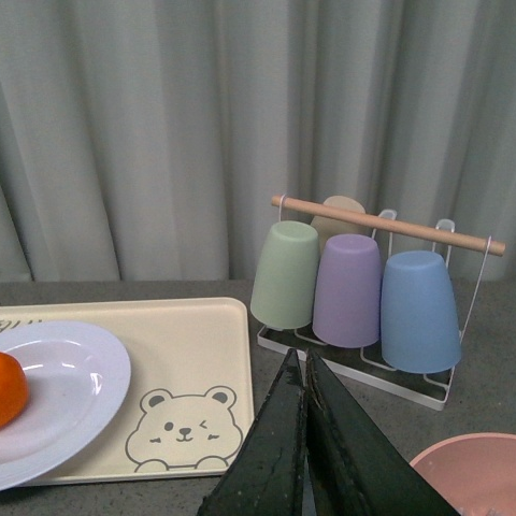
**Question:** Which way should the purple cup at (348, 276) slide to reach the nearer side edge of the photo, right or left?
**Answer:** right

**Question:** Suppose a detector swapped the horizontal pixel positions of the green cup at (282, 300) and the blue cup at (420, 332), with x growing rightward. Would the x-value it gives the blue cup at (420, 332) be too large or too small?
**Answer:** too small

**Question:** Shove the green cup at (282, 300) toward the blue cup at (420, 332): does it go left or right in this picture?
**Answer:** right

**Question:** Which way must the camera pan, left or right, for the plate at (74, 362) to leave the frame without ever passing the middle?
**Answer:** right

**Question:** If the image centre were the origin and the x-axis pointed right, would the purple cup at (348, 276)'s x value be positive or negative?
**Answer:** positive

